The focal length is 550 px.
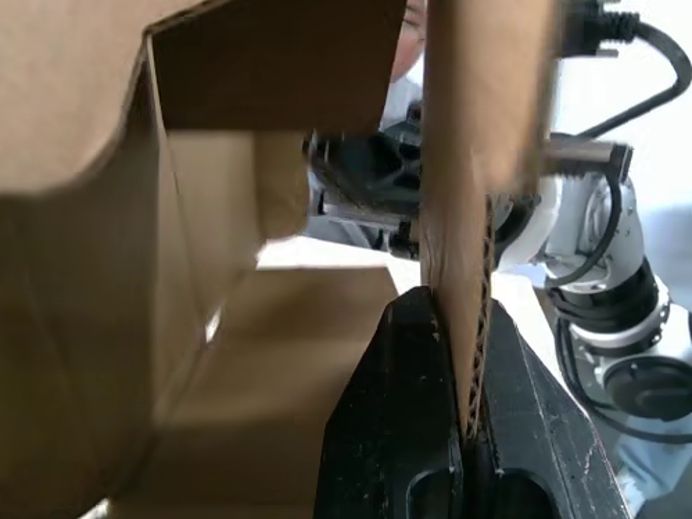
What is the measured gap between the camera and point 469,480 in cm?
6.2

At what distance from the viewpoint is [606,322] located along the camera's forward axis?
301 mm

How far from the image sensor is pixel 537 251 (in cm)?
25.8

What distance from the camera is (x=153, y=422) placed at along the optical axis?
0.508ft

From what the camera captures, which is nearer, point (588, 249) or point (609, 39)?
point (609, 39)

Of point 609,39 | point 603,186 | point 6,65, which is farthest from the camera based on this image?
point 603,186

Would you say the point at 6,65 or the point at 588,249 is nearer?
the point at 6,65

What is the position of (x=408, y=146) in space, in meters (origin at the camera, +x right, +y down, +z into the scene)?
(0.021, -0.037, 0.179)

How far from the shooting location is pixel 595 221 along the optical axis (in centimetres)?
26.0

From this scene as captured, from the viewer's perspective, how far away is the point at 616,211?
254 mm

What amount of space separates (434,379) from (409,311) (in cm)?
1.7

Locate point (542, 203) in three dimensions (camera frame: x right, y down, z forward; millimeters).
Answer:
(88, -25, 237)

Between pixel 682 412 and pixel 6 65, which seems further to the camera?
pixel 682 412

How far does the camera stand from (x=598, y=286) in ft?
0.940

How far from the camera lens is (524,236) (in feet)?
0.794

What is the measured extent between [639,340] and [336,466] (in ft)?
1.008

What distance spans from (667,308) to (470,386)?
11.94 inches

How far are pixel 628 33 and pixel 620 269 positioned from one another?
151 mm

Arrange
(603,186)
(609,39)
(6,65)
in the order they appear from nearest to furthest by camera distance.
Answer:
(6,65) < (609,39) < (603,186)

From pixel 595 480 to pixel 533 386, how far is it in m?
0.013

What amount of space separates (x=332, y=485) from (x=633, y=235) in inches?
10.39

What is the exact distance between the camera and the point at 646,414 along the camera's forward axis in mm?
332

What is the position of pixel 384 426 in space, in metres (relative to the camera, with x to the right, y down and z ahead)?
(0.004, 0.018, 0.060)
